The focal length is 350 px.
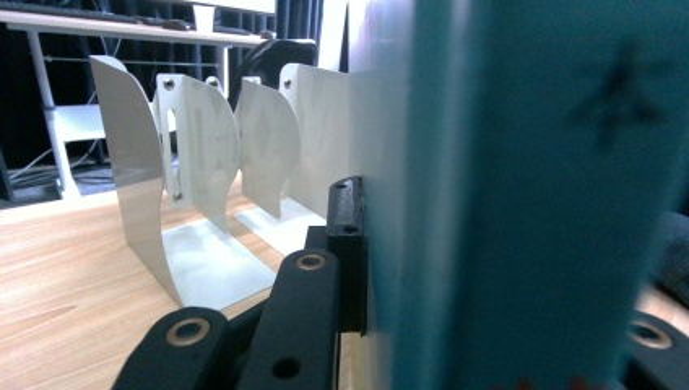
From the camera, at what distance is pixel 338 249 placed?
0.300 ft

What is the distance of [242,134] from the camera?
0.385m

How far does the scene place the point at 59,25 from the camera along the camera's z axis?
105.3cm

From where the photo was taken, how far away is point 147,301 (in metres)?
0.276

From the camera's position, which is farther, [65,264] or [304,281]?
[65,264]

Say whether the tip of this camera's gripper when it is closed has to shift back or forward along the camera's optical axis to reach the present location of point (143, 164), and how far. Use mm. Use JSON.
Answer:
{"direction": "forward", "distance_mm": 124}

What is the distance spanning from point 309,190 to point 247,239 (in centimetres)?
10.2

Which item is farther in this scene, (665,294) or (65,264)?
(665,294)

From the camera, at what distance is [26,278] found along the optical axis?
0.923ft

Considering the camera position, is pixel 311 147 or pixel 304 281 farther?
pixel 311 147

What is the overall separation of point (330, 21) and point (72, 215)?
2.247 meters

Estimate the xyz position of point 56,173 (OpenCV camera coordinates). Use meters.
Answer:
(-1.328, -0.104, 1.610)

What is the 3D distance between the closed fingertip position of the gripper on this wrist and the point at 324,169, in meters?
0.301

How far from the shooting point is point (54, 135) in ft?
4.729

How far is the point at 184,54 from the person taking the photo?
1777 mm

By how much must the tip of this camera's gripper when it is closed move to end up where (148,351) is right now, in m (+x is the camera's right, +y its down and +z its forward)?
(-0.042, 0.018, -0.056)

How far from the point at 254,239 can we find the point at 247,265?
0.152 ft

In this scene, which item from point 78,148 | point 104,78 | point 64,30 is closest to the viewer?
point 104,78

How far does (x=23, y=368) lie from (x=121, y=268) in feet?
0.325

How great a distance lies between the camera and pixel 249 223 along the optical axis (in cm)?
40.1

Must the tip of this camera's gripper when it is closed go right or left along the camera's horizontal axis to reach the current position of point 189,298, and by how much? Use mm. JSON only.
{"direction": "left", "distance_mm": 135}

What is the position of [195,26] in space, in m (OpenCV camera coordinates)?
(-0.600, -0.681, 1.414)

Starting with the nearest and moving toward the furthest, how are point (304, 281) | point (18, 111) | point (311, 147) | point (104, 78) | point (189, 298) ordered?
1. point (304, 281)
2. point (104, 78)
3. point (189, 298)
4. point (311, 147)
5. point (18, 111)

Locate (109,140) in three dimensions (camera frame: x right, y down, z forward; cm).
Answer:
(-19.4, -4.5, 28.9)

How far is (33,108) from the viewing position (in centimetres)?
148.6

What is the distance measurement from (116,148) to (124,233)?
0.112 metres

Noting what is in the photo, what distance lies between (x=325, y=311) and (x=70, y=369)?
243mm
